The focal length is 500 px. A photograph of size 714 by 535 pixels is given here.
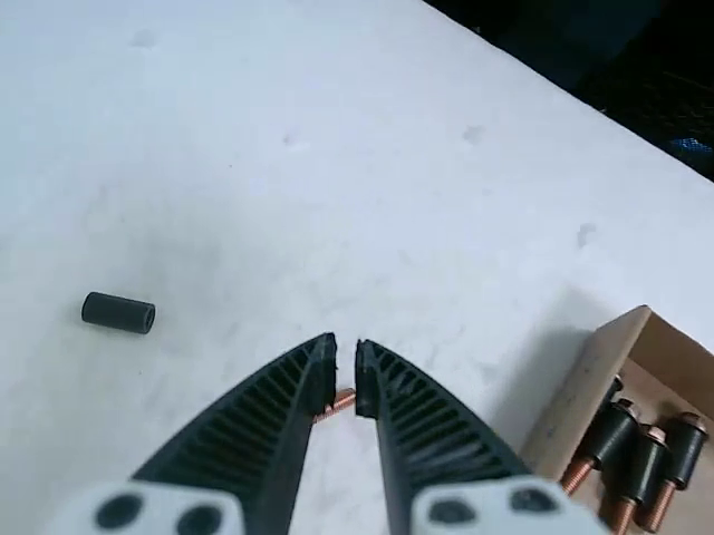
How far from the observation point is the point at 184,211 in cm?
31.6

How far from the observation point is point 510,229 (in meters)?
0.350

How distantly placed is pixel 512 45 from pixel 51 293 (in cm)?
41.9

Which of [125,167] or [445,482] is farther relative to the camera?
[125,167]

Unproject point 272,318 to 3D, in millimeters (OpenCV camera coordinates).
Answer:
(-56, 30, 297)

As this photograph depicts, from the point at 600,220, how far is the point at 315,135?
21.4 centimetres

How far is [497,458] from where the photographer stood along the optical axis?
0.290 feet

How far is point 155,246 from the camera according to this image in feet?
0.996

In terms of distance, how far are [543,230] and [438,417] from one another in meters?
0.282

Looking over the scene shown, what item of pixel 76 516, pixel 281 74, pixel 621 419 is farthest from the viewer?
pixel 281 74

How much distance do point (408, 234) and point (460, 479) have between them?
0.259 metres

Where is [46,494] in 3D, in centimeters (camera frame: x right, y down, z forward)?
(-15.6, 11.0, 24.4)

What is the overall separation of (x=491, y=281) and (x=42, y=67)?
0.336 meters

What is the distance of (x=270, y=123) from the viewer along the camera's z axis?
354 mm

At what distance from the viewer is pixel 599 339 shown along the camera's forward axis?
0.989ft

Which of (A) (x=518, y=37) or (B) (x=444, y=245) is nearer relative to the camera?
(B) (x=444, y=245)

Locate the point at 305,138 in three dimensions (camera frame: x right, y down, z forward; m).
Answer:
(-0.044, -0.091, 0.353)

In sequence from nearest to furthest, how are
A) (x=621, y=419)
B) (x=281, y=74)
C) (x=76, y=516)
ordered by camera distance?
(x=76, y=516), (x=621, y=419), (x=281, y=74)

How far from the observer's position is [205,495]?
7.5 cm

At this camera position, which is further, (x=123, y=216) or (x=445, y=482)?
(x=123, y=216)

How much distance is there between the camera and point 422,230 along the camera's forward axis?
1.108 feet

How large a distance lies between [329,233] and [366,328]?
67 mm

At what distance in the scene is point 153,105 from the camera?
345 millimetres
